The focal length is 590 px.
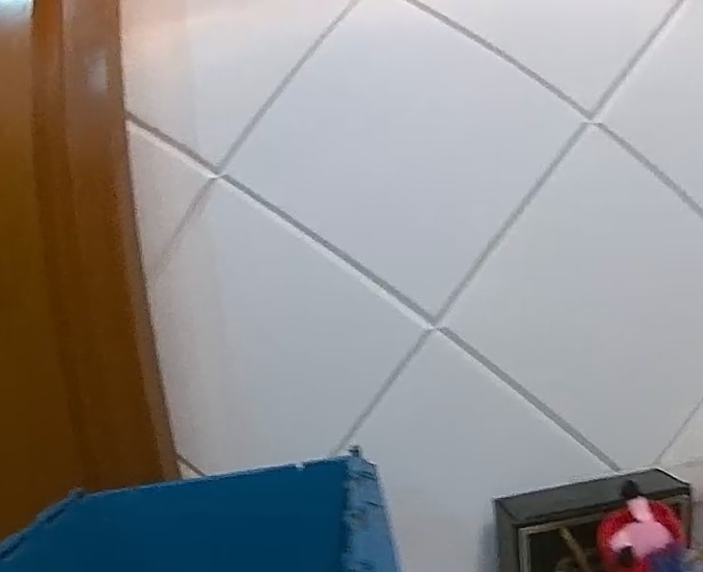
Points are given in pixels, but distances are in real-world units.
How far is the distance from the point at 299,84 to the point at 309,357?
446 millimetres

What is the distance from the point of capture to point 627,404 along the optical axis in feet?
2.775

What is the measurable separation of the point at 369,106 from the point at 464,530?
0.693 meters

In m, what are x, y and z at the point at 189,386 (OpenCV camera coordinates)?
(-0.266, 0.157, 0.930)

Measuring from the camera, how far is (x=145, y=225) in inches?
37.41

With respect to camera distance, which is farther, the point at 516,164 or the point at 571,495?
the point at 516,164

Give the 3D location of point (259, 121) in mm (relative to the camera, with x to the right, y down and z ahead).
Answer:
(-147, -275, 935)

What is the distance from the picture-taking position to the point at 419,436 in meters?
0.884

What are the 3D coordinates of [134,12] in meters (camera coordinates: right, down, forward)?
(-0.392, -0.534, 0.970)

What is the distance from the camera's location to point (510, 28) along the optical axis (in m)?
0.893

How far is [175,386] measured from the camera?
932mm

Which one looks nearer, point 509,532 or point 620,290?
point 509,532

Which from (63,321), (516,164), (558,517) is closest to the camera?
(558,517)

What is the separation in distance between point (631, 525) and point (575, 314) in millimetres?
353

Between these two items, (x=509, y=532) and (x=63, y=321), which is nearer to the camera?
(x=509, y=532)

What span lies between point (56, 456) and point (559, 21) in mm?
1065

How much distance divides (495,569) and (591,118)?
2.470 ft

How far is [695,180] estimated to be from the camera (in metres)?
0.847

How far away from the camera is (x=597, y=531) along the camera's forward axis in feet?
2.270

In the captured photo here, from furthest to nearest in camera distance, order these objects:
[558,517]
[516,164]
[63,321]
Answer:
1. [516,164]
2. [63,321]
3. [558,517]

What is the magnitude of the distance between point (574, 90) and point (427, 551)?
0.789m

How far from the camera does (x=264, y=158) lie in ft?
3.054

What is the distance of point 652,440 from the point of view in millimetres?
838
